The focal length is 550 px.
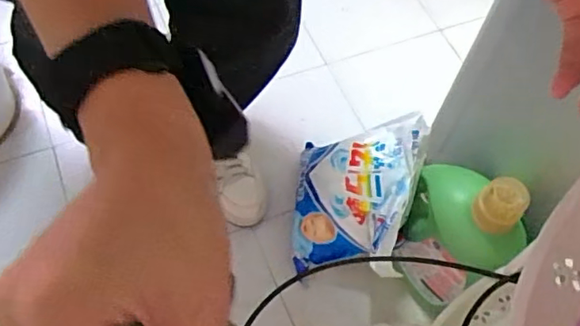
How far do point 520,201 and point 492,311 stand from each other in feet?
0.50

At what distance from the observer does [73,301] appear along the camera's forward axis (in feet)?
0.56

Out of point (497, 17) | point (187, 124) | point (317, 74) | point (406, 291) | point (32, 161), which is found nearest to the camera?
point (187, 124)

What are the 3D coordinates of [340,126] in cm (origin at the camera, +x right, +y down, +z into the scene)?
(11.1, -8.1, 121.5)

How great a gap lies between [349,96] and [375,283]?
44.9cm

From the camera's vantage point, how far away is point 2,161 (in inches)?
44.37

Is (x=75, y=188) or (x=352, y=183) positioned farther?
(x=75, y=188)

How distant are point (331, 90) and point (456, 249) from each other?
57.3 cm

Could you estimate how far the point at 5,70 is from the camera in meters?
1.13

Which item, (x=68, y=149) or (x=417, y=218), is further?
(x=68, y=149)

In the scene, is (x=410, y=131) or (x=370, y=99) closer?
(x=410, y=131)

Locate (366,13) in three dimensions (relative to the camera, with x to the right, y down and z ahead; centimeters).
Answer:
(19.2, -37.7, 138.2)

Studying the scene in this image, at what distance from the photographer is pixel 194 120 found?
241 mm

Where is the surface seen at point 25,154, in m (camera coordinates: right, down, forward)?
(-0.540, -0.017, 1.125)

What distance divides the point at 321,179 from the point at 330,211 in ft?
0.21

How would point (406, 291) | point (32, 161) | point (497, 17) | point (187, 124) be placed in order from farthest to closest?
point (32, 161) > point (406, 291) > point (497, 17) > point (187, 124)

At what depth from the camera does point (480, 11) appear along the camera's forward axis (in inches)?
55.61

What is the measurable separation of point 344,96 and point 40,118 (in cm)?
65.4

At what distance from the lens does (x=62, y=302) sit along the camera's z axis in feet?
0.56

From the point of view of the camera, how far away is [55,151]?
112.1cm

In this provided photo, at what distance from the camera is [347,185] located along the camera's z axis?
2.983ft

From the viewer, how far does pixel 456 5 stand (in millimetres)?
1424

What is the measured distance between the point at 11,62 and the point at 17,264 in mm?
1099
